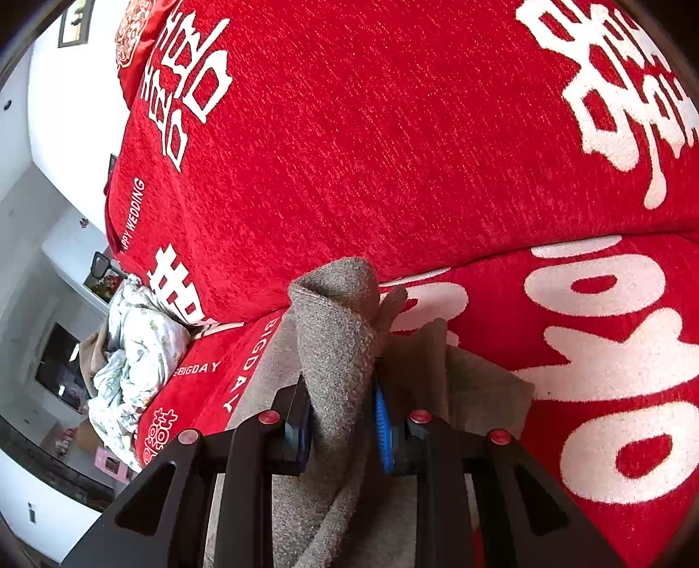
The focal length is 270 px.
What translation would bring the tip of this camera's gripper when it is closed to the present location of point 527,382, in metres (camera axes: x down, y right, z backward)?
(0.016, 0.114, -0.004)

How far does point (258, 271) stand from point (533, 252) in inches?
12.52

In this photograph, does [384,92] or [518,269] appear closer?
[384,92]

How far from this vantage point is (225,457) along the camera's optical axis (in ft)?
0.212

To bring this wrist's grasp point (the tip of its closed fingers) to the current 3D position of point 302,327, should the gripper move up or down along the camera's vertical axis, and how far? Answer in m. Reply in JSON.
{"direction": "up", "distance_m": 0.026}

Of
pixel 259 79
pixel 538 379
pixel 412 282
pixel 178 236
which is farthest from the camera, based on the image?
pixel 178 236

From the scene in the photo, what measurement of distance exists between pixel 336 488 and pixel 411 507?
0.047m

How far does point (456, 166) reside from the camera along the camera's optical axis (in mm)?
157

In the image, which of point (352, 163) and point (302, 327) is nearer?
point (302, 327)

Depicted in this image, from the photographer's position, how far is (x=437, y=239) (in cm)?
21.4

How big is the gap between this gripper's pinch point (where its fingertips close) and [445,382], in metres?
0.074

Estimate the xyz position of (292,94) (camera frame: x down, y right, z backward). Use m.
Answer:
(-0.168, -0.041, -0.172)

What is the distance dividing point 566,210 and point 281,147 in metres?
0.241

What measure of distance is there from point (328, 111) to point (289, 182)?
7.9 cm

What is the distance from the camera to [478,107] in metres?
0.122

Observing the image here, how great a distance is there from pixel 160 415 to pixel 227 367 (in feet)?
0.981

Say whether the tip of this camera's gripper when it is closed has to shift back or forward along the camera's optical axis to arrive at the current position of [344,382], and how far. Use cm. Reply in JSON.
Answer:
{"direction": "back", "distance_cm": 3.9}

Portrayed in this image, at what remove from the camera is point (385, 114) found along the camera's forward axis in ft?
0.506

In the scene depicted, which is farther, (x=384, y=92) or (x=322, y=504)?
(x=384, y=92)

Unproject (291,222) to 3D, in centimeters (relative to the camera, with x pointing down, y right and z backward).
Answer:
(-7.6, -5.1, -25.8)

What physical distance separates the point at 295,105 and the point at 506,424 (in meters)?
0.272

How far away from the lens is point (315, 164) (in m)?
0.205

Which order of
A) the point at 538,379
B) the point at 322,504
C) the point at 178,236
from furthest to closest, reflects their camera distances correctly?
the point at 178,236, the point at 538,379, the point at 322,504

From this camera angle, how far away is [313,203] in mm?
232

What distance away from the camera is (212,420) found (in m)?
0.355

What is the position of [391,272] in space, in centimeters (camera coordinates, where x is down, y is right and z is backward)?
(-2.7, 5.1, -28.1)

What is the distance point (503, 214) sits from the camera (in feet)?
0.555
